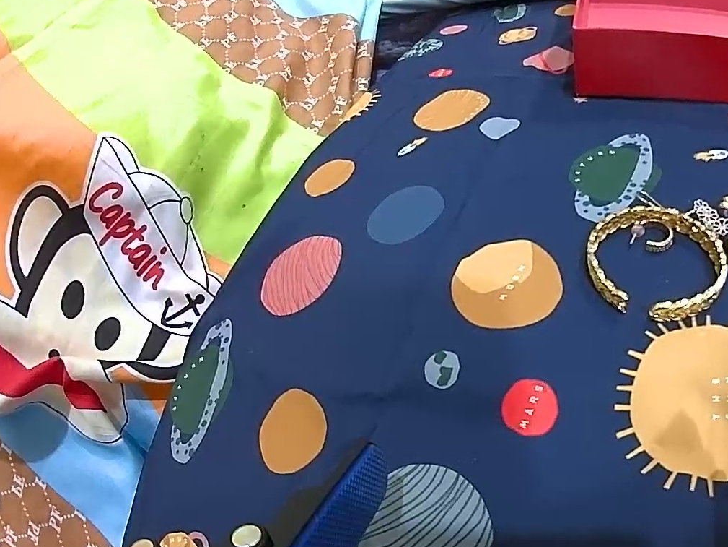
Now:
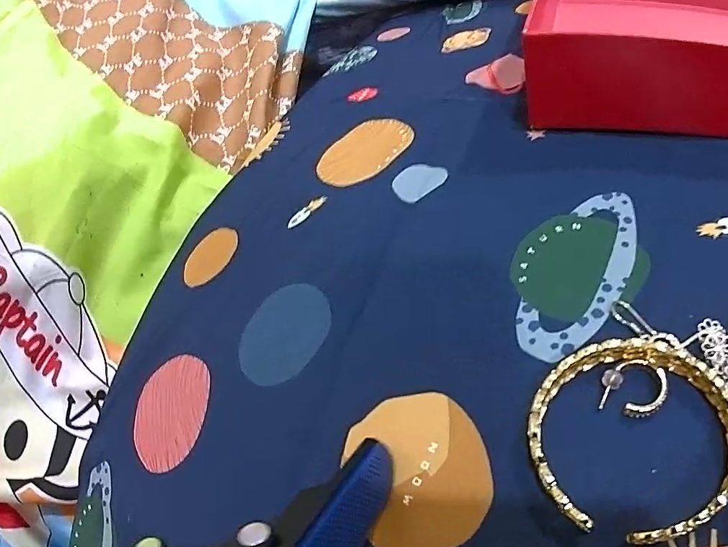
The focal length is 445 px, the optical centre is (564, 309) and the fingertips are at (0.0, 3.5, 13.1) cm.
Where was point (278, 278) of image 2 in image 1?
[395, 185]
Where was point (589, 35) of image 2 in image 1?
[617, 30]
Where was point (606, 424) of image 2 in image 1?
[634, 254]
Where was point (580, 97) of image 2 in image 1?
[612, 75]
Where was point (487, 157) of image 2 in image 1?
[548, 113]
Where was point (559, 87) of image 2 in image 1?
[597, 68]
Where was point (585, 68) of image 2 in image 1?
[615, 54]
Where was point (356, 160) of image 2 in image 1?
[446, 115]
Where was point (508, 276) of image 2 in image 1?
[567, 178]
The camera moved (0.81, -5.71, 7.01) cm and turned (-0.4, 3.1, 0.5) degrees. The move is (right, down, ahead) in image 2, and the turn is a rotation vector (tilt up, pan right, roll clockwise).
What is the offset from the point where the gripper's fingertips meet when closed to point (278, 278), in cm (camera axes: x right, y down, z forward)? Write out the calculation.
Same point in image 1: (395, 185)
Lens distortion: too large to triangulate
Estimated depth ~ 15.0 cm
Right of the camera ~ -11.4 cm
Down from the camera ~ -1.2 cm
From the fingertips = (right, down, depth) - fingertips = (-11.4, -1.2, 15.0) - (0.0, 3.5, 13.1) = (-11.4, -4.7, 1.9) cm
Between the fingers? no
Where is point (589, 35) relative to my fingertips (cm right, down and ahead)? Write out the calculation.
Same point in image 1: (617, 30)
Lens distortion: too large to triangulate
Estimated depth ~ 15.4 cm
Right of the camera ~ 1.0 cm
Down from the camera ~ -11.0 cm
From the fingertips = (right, down, depth) - fingertips = (1.0, -11.0, 15.4) - (0.0, 3.5, 13.1) = (1.0, -14.5, 2.3) cm
Between the fingers? no
